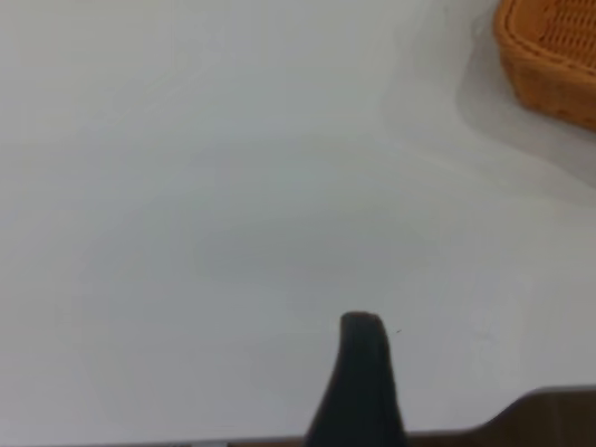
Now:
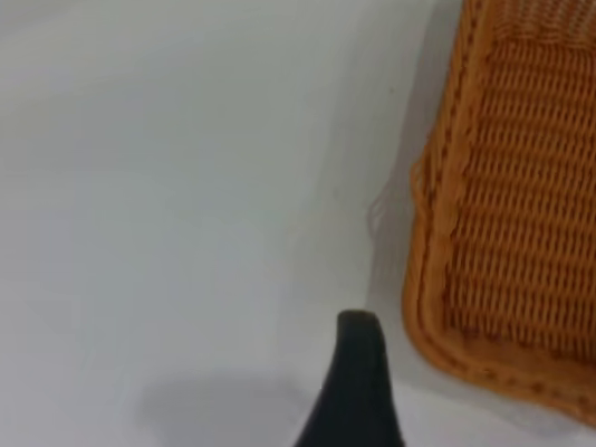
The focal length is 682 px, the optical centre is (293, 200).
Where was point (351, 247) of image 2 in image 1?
[455, 44]
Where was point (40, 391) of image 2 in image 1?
[201, 100]
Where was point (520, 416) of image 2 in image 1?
[581, 174]
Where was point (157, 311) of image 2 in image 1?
[295, 64]
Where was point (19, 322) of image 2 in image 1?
[193, 56]
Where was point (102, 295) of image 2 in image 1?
[255, 48]
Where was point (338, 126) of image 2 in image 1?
out of view
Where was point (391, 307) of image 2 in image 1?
[481, 88]
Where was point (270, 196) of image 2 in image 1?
[395, 4]
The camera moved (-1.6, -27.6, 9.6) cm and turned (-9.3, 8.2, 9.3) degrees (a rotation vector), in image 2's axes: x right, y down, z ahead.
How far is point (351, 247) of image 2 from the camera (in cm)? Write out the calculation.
Match in image 1: (455, 44)
Lens distortion: small
Corrected for the turn = (455, 44) rotated by (9.3, -8.2, -9.3) degrees = (324, -91)
Shift in y = -91 - 247 = -338 px
Pixels from centre = -91 - 200 = -291 px
Depth = (focal length * move down - pixels from centre * move ahead) / shift = (682 * (-27.6) - (-291) * 9.6) / (-338) = (-18823.2 - (-2793.6)) / (-338) = -16029.6 / (-338) = 47.4 cm
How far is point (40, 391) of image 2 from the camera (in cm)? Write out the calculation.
Match in image 1: (201, 100)
Lens distortion: small
Corrected for the turn = (201, 100) rotated by (9.3, -8.2, -9.3) degrees = (68, 4)
Shift in y = 4 - 391 = -387 px
Pixels from centre = 4 - 200 = -196 px
Depth = (focal length * move down - pixels from centre * move ahead) / shift = (682 * (-27.6) - (-196) * 9.6) / (-387) = (-18823.2 - (-1881.6)) / (-387) = -16941.6 / (-387) = 43.8 cm
